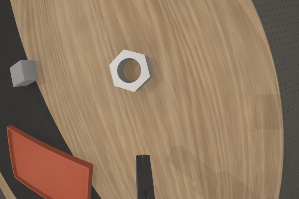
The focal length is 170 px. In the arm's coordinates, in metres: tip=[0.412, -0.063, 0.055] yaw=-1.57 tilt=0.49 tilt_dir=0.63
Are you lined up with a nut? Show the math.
Nut: pixel (120, 66)
Spot straight below the gripper: (151, 142)
Error right in the image ≈ -0.027 m
Error up in the image ≈ 0.073 m
Image right, in the arm's axes = (cos(yaw), sin(yaw)) = (cos(-1.57), sin(-1.57)) = (0.001, -1.000)
Image up, in the arm's axes = (-sin(yaw), cos(yaw)) = (1.000, 0.001)
Move = error right * image right + error up * image up = -0.027 * (0.001, -1.000) + 0.073 * (1.000, 0.001) = (0.073, 0.027) m
New position = tip + move = (0.412, -0.063) + (0.073, 0.027) = (0.485, -0.036) m
Length of the move = sqrt(0.073^2 + 0.027^2) = 0.078 m
Lined up (within 0.02 m)? 0.078 >= 0.02, so no
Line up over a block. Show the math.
Block: pixel (23, 73)
Spot straight below the gripper: (151, 142)
Error right in the image ≈ -0.143 m
Error up in the image ≈ 0.072 m
Image right, in the arm's axes = (cos(yaw), sin(yaw)) = (cos(-1.57), sin(-1.57)) = (0.001, -1.000)
Image up, in the arm's axes = (-sin(yaw), cos(yaw)) = (1.000, 0.001)
Move = error right * image right + error up * image up = -0.143 * (0.001, -1.000) + 0.072 * (1.000, 0.001) = (0.072, 0.143) m
New position = tip + move = (0.412, -0.063) + (0.072, 0.143) = (0.484, 0.080) m
Length of the move = sqrt(0.072^2 + 0.143^2) = 0.160 m
Lined up before the move (within 0.02 m)? 0.160 >= 0.02, so no
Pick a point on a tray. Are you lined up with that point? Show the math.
Tray: pixel (48, 168)
Spot straight below the gripper: (151, 142)
Error right in the image ≈ -0.142 m
Error up in the image ≈ -0.060 m
Image right, in the arm's axes = (cos(yaw), sin(yaw)) = (cos(-1.57), sin(-1.57)) = (0.001, -1.000)
Image up, in the arm's axes = (-sin(yaw), cos(yaw)) = (1.000, 0.001)
Move = error right * image right + error up * image up = -0.142 * (0.001, -1.000) + (-0.060) * (1.000, 0.001) = (-0.060, 0.142) m
New position = tip + move = (0.412, -0.063) + (-0.060, 0.142) = (0.352, 0.079) m
Length of the move = sqrt((-0.060)^2 + 0.142^2) = 0.154 m
Lined up (within 0.02 m)? 0.154 >= 0.02, so no
